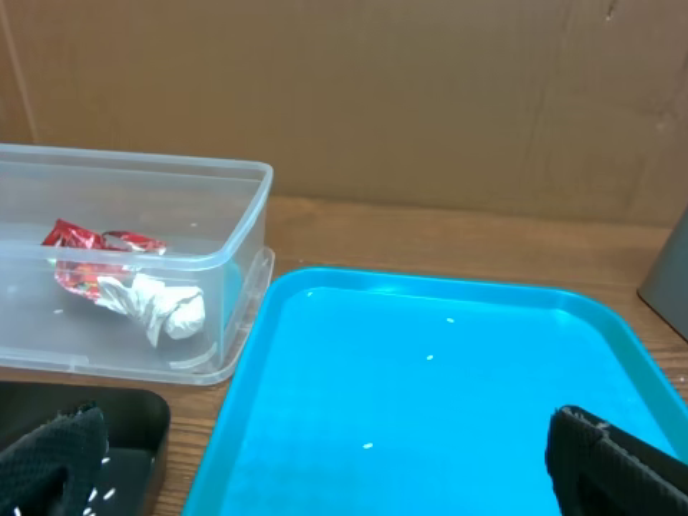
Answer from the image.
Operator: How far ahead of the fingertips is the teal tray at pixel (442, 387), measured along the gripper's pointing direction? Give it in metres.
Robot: 0.187 m
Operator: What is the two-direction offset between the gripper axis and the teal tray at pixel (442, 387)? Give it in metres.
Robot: right by 0.082 m / down by 0.156 m
